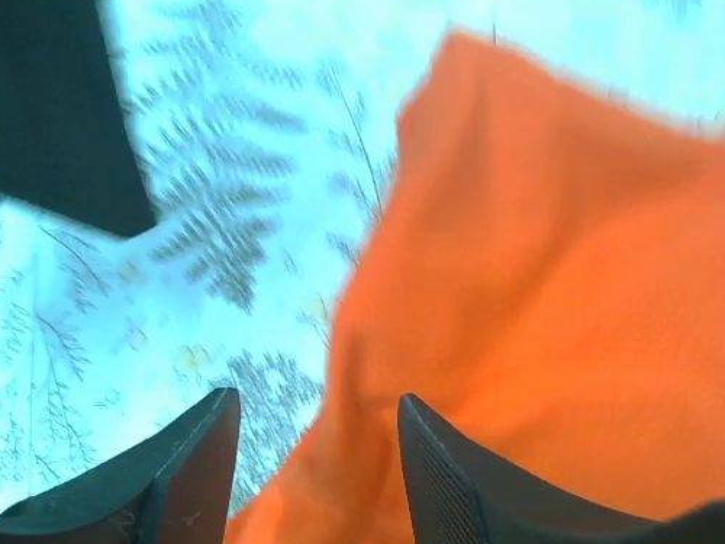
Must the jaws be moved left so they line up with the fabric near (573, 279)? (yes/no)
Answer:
no
